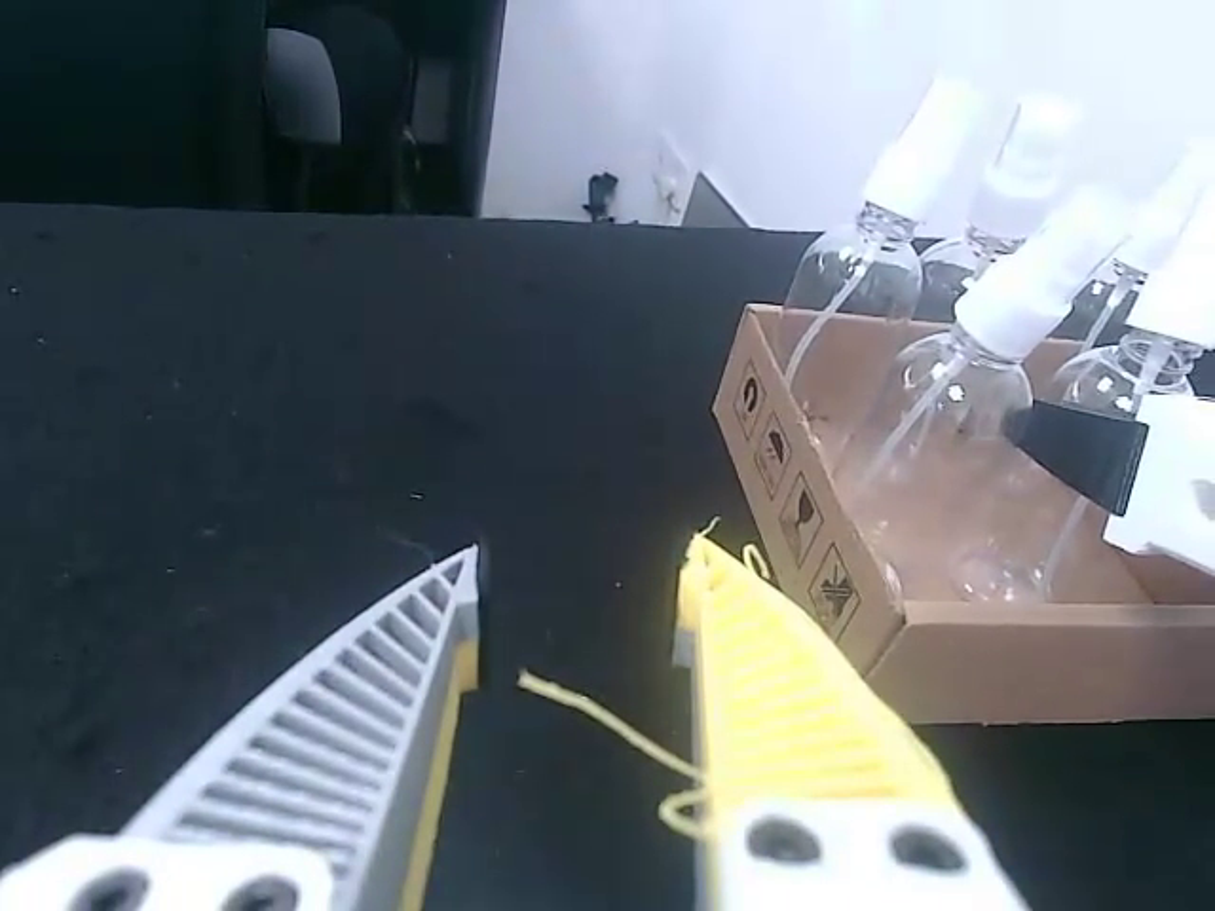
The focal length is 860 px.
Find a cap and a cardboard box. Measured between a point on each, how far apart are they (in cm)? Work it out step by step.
Cap: at (917, 162), depth: about 25.5 cm
Cardboard box: at (1121, 653), depth: about 25.0 cm
Difference across the image: about 15.4 cm
Depth difference = 25.5 - 25.0 = 0.5 cm
Distance = sqrt(difference across the image^2 + depth difference^2) = sqrt(15.4^2 + 0.5^2) = 15.4 cm
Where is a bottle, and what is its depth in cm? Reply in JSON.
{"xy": [1018, 188], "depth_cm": 26.1}
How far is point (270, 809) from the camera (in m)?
0.077
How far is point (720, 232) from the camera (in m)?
0.533
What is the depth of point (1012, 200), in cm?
26.3
